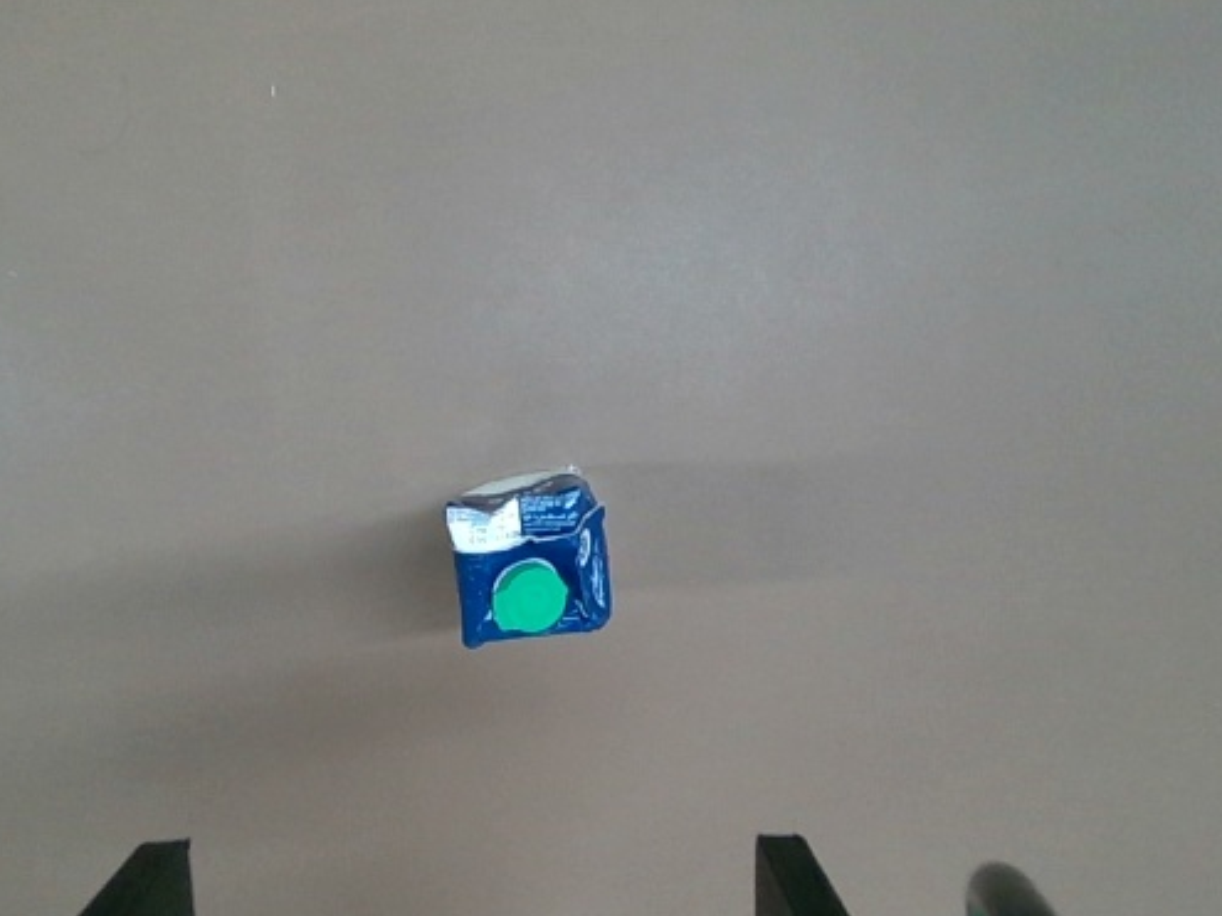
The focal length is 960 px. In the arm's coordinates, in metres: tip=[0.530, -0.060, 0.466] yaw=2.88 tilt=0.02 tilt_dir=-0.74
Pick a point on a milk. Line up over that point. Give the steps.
Milk: pixel (532, 571)
Where the gripper would land: (518, 576)
Gap right in the picture ≈ 0.007 m
Gap up in the picture ≈ 0.002 m
Picture right, in the arm's axes = (cos(yaw), sin(yaw)) = (cos(2.88), sin(2.88)) = (-0.966, 0.259)
Picture up, in the arm's axes = (-sin(yaw), cos(yaw)) = (-0.259, -0.966)
Move = gap right * picture right + gap up * picture up = 0.007 * (-0.966, 0.259) + 0.002 * (-0.259, -0.966) = (-0.007, 0.000) m
Target = tip + move = (0.530, -0.060) + (-0.007, 0.000) = (0.523, -0.060) m
Distance to move = sqrt((-0.007)^2 + 0.000^2) = 0.007 m
Lined up before the move (within 0.02 m)? 0.007 < 0.02, so yes
